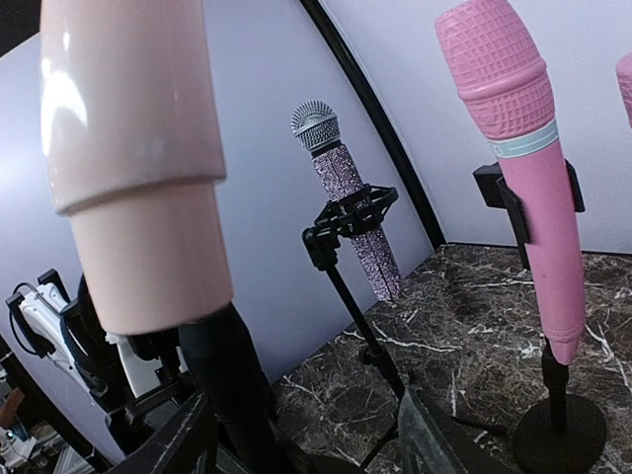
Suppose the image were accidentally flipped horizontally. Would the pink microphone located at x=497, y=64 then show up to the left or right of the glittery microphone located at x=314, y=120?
left
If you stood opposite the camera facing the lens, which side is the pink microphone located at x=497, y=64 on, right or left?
left
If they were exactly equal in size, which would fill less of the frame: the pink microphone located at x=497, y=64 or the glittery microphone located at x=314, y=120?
the glittery microphone
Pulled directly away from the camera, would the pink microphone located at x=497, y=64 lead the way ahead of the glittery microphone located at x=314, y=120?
no
